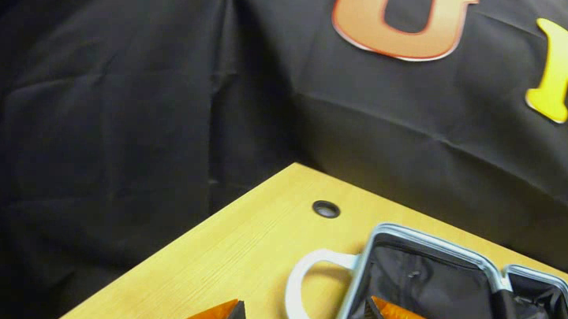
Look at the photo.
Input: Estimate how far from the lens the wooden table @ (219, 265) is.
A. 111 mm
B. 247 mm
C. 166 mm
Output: B
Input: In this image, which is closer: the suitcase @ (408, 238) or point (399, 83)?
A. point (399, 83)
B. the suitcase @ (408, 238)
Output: B
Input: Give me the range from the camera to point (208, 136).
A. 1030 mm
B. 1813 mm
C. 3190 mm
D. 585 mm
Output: D
